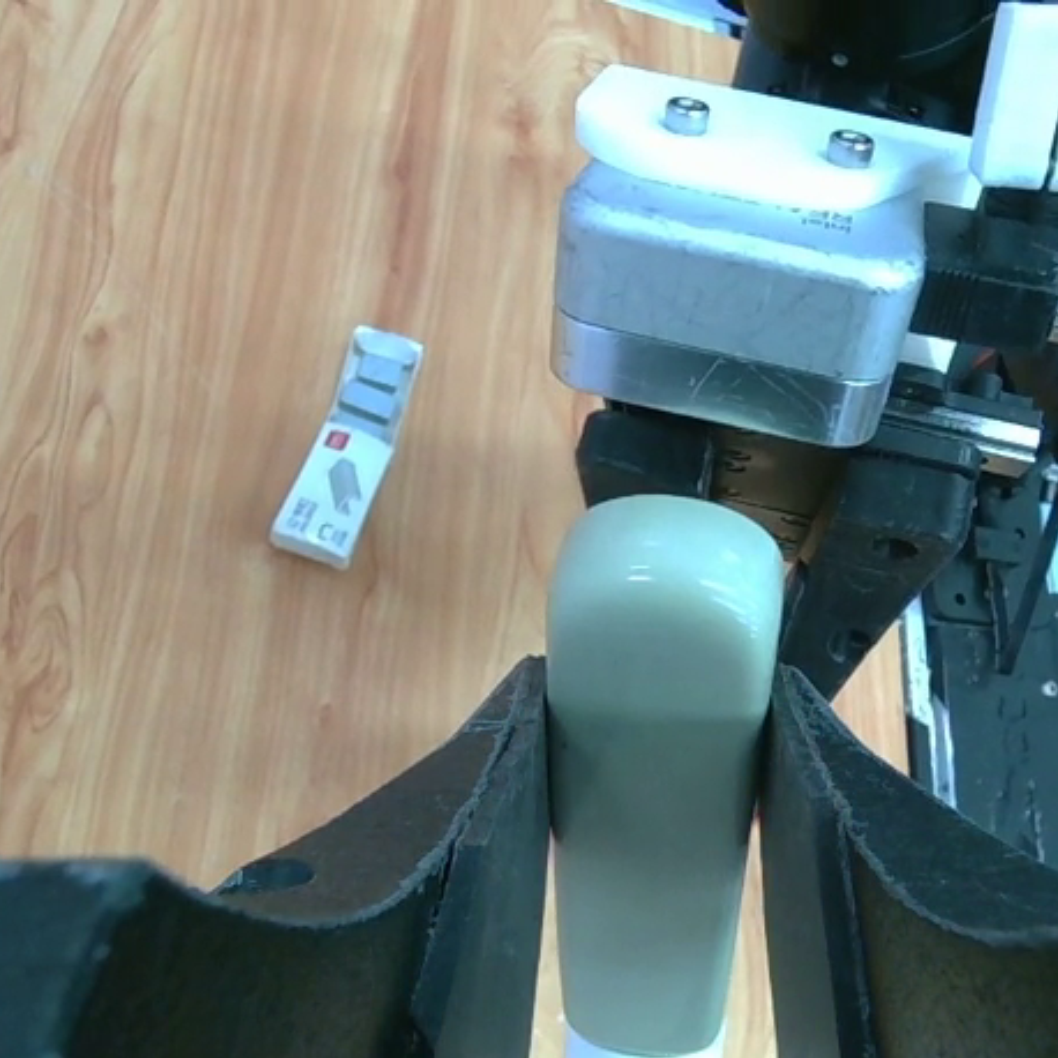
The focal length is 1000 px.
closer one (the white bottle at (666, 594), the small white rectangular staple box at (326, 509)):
white bottle
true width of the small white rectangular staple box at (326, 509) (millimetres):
30
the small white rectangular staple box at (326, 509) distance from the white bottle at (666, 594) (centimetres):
31.3
